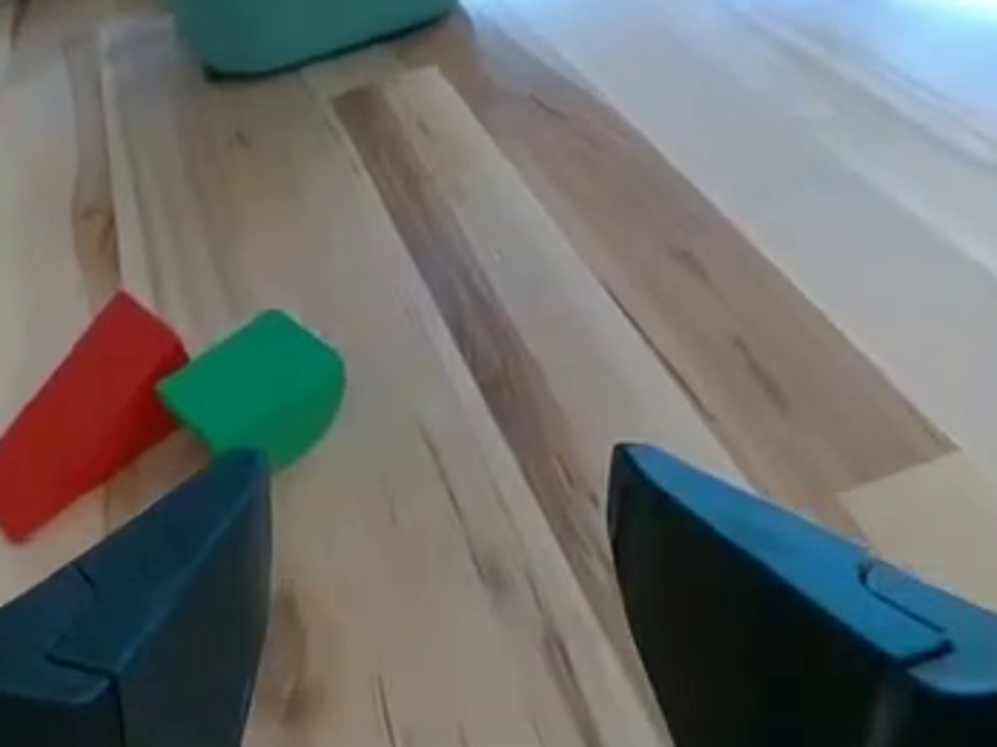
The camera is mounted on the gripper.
> To make the red block near (x=95, y=419) bump the green block near (x=253, y=393) by a sideways shove, should the shove go rightward or leftward, as the camera sees it?
Rightward.
> To make the green block near (x=253, y=393) bump the red block near (x=95, y=419) by a sideways shove, should the shove go rightward or leftward, as the camera sees it?
Leftward.
